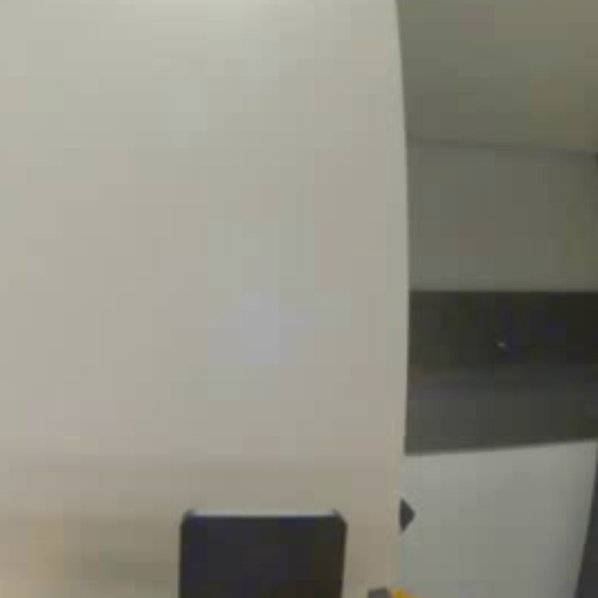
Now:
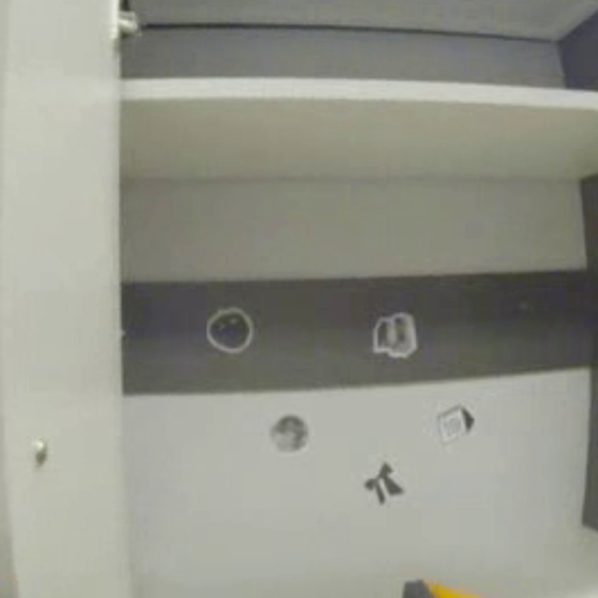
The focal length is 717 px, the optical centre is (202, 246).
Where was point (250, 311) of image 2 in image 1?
hidden
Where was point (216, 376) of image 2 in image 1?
hidden
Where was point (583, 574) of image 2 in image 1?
out of view
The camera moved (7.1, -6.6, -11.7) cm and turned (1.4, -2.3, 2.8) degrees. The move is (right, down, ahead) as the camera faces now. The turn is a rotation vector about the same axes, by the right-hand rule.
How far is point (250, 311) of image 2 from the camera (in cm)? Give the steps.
Match in image 1: hidden, so can't triangulate
Estimated depth ≈ 67.9 cm
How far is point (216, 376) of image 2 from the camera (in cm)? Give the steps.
Match in image 1: hidden, so can't triangulate
Estimated depth ≈ 67.3 cm
